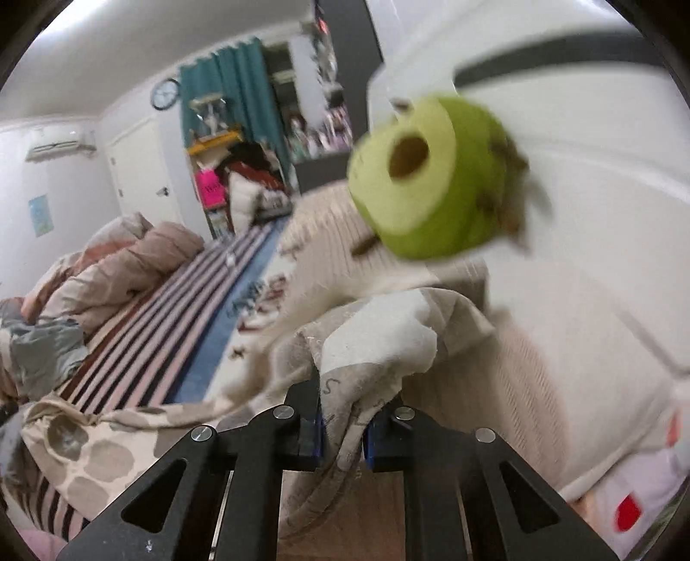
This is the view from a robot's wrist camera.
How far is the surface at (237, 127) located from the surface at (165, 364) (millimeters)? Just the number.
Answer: 2648
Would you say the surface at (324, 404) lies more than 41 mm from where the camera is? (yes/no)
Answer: yes
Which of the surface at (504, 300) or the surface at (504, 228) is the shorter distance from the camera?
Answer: surface at (504, 300)
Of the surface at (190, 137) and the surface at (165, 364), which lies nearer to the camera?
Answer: surface at (165, 364)
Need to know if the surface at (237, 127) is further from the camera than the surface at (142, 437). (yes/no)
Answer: yes
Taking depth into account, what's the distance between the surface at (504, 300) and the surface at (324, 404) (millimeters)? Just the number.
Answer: 227
